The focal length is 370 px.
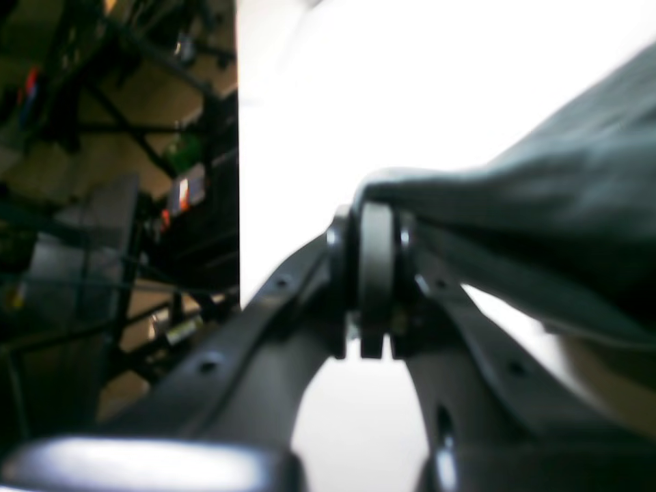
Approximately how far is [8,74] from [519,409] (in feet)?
15.636

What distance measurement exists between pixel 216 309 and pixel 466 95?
2.025 feet

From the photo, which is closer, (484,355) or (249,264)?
(484,355)

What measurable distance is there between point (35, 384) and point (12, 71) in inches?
162.74

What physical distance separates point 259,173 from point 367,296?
20.62 inches

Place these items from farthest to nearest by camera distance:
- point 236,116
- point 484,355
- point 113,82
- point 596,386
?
point 113,82
point 236,116
point 596,386
point 484,355

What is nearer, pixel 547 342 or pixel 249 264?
pixel 547 342

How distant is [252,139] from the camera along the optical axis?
0.632 meters

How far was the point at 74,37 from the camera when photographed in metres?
1.019

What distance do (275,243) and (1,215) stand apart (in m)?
0.369

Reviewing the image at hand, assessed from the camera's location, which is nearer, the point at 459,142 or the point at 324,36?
the point at 459,142

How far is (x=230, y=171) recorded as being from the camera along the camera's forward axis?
1031 millimetres

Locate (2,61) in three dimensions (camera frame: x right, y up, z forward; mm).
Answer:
(-2810, 1604, 3462)

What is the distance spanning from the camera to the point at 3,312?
77.1 cm

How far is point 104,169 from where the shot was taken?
9.686 feet

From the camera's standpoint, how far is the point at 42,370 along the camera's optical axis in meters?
0.614

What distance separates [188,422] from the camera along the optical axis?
54 mm

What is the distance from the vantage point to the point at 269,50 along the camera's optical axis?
0.680m

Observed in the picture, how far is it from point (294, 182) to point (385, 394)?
0.311m

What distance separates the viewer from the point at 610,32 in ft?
1.017

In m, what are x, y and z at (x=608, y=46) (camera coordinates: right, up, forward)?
(0.251, 0.179, 0.308)

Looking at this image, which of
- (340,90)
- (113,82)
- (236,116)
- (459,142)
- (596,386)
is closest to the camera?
(596,386)

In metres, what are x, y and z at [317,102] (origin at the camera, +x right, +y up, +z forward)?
(-0.014, 0.212, 0.552)
